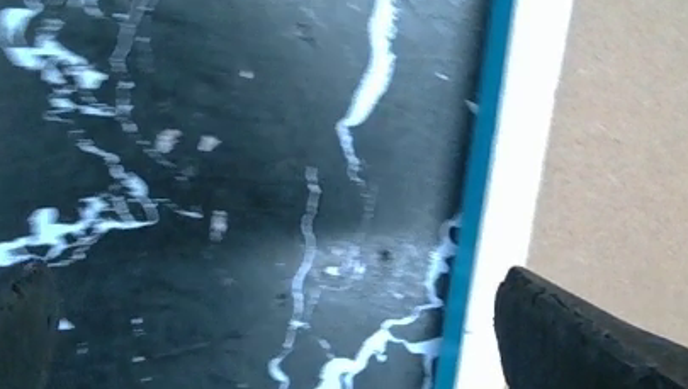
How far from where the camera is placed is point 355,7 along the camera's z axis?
0.678 feet

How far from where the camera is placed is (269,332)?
0.737 feet

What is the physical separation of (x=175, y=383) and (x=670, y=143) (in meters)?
0.162

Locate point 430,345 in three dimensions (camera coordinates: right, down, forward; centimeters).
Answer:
(2.7, 4.7, 23.2)

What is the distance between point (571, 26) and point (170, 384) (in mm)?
157

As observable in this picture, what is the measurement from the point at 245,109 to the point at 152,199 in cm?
3.8

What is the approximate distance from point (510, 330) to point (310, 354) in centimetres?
9.7

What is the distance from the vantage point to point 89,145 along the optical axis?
205mm

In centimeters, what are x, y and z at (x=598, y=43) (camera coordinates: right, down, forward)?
(7.0, -4.2, 20.7)

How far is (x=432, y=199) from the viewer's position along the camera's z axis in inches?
8.74

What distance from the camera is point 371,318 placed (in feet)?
0.747

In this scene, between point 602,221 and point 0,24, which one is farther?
point 602,221

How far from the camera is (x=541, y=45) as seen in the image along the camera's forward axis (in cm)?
19.8

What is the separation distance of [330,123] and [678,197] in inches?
4.07

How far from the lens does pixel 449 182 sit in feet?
0.727

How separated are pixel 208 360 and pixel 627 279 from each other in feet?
0.421

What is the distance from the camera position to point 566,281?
223 mm

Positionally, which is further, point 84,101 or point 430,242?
point 430,242

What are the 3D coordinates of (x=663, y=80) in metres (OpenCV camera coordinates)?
(0.089, -0.032, 0.212)

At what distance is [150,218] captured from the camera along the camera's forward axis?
21.2cm
